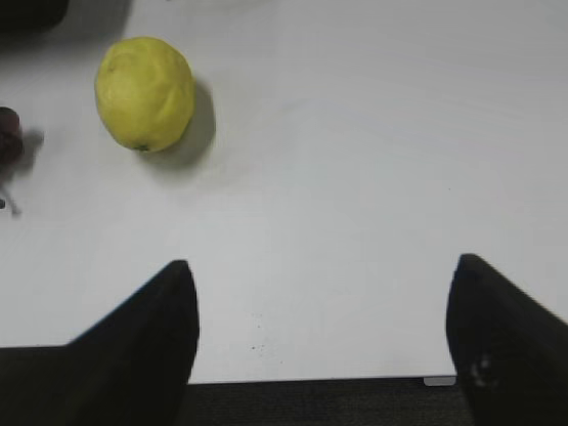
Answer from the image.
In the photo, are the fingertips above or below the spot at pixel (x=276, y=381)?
above

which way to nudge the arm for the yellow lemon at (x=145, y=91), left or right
left

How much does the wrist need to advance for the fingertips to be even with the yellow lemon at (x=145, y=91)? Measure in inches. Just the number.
8.9

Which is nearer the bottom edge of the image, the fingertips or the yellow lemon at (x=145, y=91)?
the fingertips

